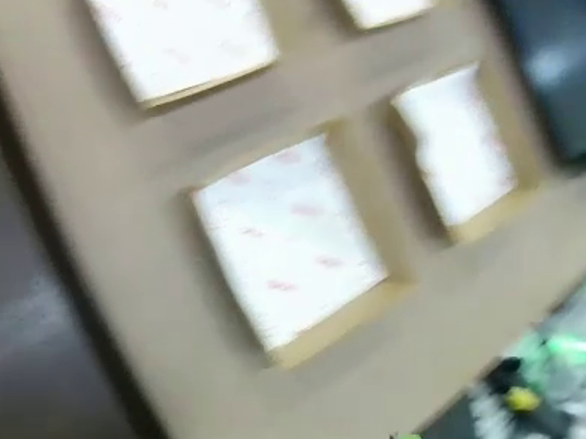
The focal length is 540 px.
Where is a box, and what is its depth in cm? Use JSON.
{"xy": [312, 264], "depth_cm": 42.2}
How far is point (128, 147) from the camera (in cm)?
37.1
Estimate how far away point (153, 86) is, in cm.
37.7
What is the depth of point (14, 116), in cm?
33.5
